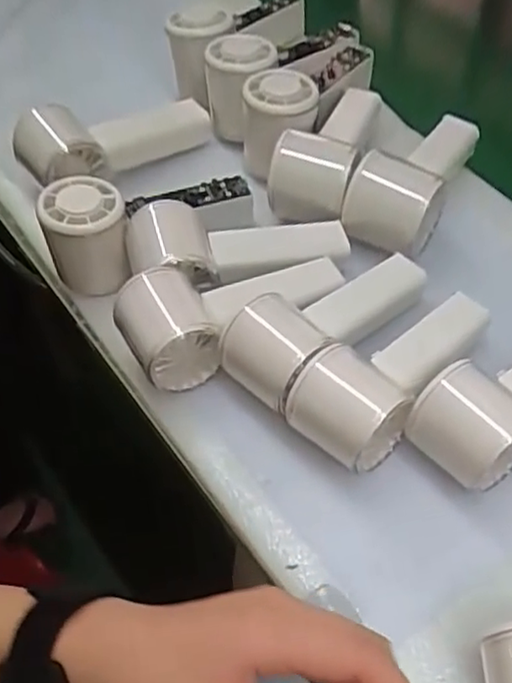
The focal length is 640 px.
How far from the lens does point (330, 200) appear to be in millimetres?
501

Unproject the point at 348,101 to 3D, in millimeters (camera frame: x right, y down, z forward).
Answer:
(79, -185, 601)

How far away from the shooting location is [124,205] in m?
0.486

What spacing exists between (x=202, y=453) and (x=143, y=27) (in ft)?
2.013

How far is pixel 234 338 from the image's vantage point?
415 millimetres

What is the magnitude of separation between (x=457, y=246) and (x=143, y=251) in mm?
240

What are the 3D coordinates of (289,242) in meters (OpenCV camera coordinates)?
(0.026, -0.062, 0.490)

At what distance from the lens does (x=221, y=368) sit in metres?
0.430

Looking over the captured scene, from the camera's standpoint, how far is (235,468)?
0.395 meters

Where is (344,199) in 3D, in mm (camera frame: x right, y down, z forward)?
(64, -92, 497)

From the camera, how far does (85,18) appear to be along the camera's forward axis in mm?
834

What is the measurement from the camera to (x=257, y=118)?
56.3 cm

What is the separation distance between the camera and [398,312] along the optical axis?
46.1 cm

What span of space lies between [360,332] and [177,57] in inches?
12.72

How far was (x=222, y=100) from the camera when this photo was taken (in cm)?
61.4

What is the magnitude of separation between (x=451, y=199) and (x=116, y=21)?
19.36 inches
